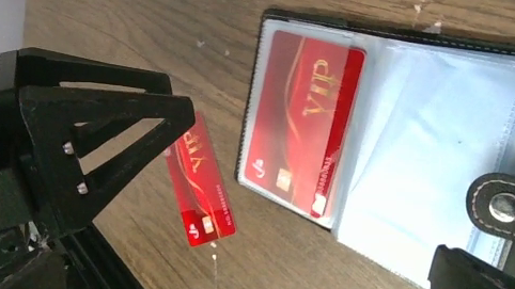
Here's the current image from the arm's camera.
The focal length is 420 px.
### If a divider were set up midway between the red credit card at (x=312, y=75) and the metal snap, which compartment would the red credit card at (x=312, y=75) end up in, from the camera's view: right or left?
Left

### If you push the metal snap sideways from its right side, as seen from the camera, does it move toward the gripper or away from the gripper?
Toward the gripper

### With a depth crop keeping only points closer than some threshold, which of the red credit card at (x=312, y=75) or the metal snap could be kept while the other is removed?
The metal snap

### Would the red credit card at (x=312, y=75) need a longer hook than the metal snap to pull it in to the camera?
Yes

